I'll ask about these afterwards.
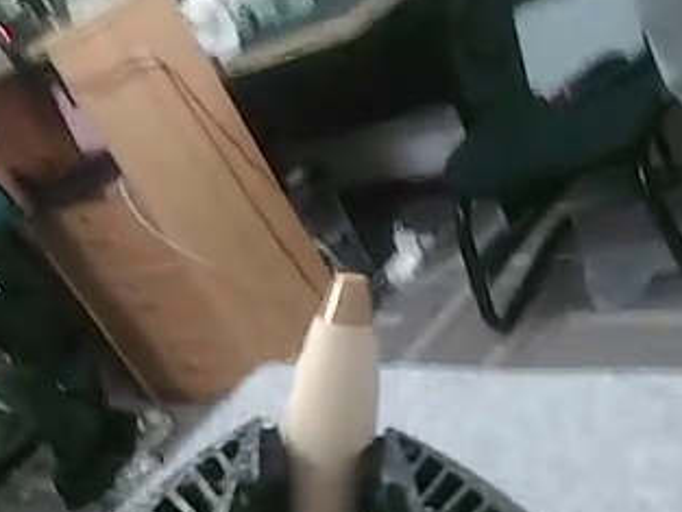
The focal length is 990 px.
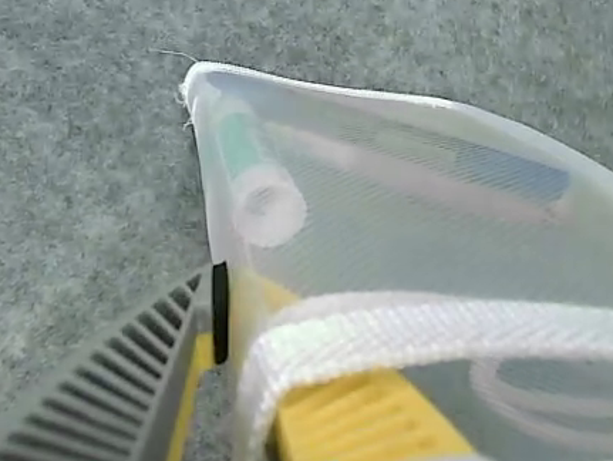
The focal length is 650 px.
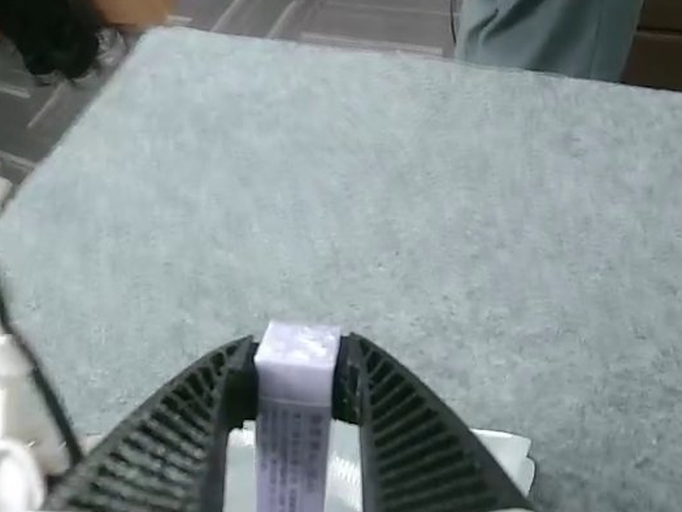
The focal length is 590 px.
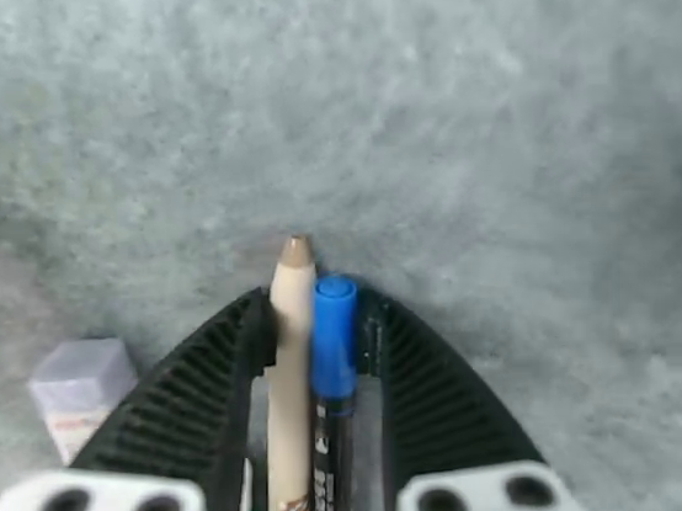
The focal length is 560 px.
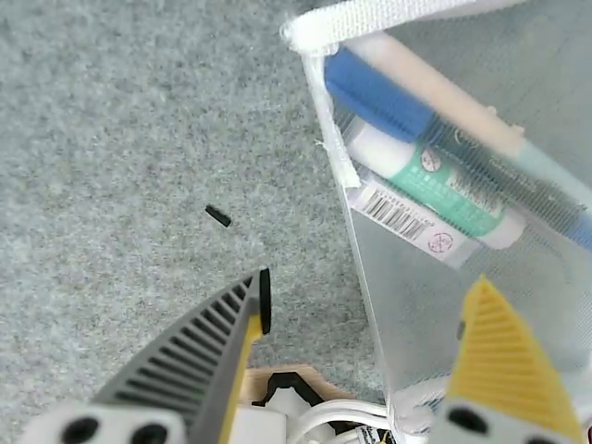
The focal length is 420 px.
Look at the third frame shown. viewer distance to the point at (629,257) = 0.4 meters
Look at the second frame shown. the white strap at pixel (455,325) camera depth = 0.1 meters
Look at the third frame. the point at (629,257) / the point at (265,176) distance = 0.3 meters
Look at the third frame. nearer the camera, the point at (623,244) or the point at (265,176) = the point at (623,244)
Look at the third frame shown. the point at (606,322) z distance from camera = 0.4 meters
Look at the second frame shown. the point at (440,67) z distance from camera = 0.3 meters
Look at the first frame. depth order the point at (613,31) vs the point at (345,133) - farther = the point at (345,133)
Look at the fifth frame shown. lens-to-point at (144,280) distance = 0.2 meters
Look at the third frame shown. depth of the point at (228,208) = 0.5 meters
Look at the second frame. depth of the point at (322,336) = 0.1 meters
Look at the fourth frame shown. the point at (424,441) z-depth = 0.1 meters
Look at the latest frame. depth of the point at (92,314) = 0.2 meters
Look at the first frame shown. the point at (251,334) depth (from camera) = 2.0 meters
